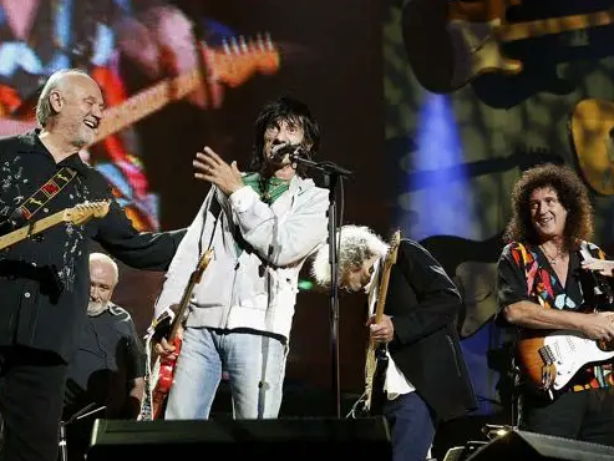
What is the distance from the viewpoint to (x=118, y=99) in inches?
243

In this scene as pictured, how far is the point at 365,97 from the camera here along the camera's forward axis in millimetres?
6673

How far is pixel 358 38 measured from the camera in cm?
673

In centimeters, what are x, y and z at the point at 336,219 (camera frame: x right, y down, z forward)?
(12, -4, 375)

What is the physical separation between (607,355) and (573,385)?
0.93 ft

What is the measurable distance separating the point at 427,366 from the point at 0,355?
1985 millimetres

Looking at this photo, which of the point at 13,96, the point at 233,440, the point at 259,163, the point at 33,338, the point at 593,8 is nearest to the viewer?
the point at 233,440

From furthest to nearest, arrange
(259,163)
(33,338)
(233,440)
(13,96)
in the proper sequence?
(13,96)
(259,163)
(33,338)
(233,440)

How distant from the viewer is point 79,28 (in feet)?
20.2

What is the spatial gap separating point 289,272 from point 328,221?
26 centimetres

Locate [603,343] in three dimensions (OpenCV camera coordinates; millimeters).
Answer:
(1367, 520, 4266)

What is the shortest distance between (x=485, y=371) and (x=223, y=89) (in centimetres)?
274

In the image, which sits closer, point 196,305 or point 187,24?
point 196,305

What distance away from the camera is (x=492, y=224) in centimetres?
686

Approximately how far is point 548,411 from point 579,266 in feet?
2.45

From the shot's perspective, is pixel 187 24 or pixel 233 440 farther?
pixel 187 24

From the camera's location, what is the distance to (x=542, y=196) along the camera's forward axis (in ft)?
15.1

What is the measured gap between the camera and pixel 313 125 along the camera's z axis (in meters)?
3.76

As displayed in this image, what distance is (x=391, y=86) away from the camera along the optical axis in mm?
6793

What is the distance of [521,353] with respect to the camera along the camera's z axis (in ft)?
14.4

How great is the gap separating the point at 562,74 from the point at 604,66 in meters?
0.35

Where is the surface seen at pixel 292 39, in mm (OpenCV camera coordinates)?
(-106, -1355, 6566)

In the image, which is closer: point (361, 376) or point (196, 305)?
point (196, 305)
